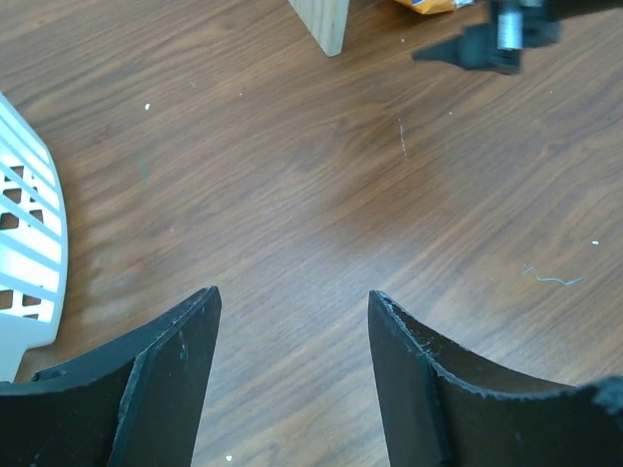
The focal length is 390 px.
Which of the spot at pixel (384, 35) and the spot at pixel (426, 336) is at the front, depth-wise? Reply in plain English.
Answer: The spot at pixel (426, 336).
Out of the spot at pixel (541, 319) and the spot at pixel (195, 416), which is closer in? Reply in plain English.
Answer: Closer: the spot at pixel (195, 416)
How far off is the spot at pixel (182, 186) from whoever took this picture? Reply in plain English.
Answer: That's 341 millimeters.
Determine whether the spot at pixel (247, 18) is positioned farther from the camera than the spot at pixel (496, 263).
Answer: Yes.
